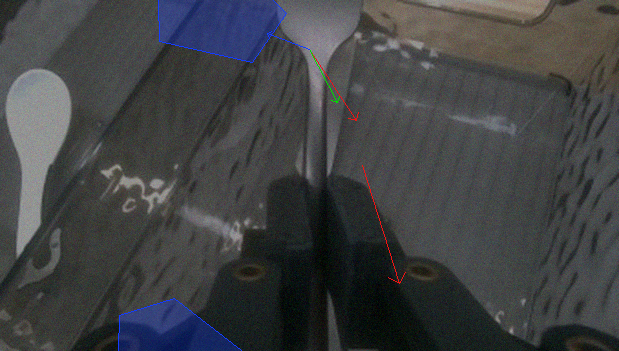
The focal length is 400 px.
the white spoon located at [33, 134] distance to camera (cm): 23.0
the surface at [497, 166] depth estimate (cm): 22.6
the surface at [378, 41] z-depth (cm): 26.8
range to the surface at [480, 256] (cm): 20.5
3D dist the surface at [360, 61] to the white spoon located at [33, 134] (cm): 21.0
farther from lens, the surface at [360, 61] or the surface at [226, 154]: surface at [360, 61]
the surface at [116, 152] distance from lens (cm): 16.2
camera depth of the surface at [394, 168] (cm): 22.8
